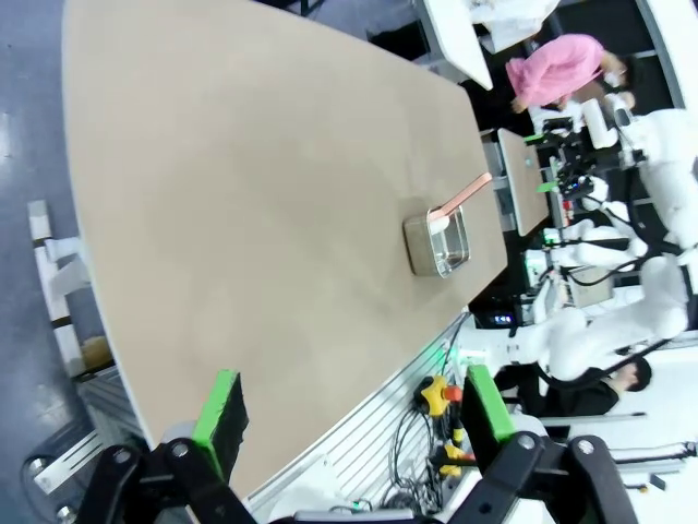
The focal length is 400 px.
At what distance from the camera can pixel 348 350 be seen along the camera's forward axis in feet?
1.759

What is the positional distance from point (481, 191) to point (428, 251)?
1.799ft

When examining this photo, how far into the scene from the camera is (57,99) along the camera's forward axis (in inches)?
38.47

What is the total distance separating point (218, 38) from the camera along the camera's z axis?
0.414 metres

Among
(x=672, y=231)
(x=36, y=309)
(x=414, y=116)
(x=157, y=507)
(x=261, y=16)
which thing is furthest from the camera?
(x=36, y=309)

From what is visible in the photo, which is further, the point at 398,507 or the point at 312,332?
the point at 398,507

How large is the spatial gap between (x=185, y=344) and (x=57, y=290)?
2.991 ft

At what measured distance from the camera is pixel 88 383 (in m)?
0.916

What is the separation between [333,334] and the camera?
1.694ft

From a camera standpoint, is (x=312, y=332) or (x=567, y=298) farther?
(x=567, y=298)

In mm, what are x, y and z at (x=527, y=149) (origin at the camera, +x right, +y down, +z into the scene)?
(1269, -843, 2539)

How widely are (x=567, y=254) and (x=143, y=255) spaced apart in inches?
86.63

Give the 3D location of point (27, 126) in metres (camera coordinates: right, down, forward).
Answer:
(-1.012, -0.447, 0.896)

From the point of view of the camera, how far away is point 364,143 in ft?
2.095

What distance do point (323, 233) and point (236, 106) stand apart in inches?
7.88

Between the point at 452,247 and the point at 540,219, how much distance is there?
2002 mm

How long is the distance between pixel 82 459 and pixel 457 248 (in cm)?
116.1

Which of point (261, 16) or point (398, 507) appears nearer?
point (261, 16)

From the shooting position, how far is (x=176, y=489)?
0.298 feet

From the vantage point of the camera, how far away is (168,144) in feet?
1.167

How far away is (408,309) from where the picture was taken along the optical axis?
0.680 meters

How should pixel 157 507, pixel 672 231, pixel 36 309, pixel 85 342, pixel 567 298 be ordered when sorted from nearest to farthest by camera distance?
pixel 157 507
pixel 672 231
pixel 36 309
pixel 85 342
pixel 567 298

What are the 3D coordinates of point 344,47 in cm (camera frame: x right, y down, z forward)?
(-0.8, -39.0, 62.9)
